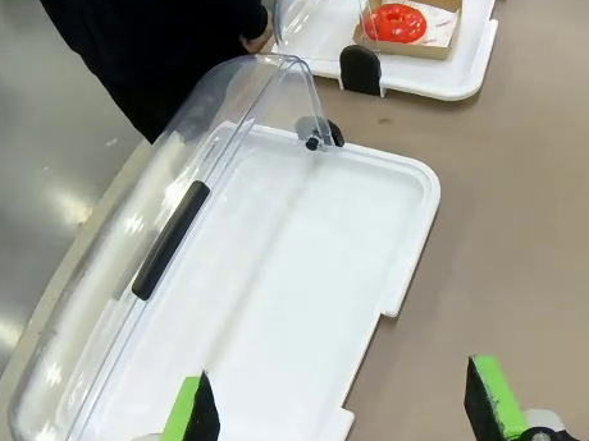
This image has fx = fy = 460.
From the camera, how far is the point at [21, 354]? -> 160.4 cm
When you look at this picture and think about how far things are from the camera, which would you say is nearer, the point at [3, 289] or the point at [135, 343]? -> the point at [135, 343]
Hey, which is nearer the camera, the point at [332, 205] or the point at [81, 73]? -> the point at [332, 205]
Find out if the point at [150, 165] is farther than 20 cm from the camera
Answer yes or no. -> yes
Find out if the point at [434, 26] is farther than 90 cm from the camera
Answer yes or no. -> no
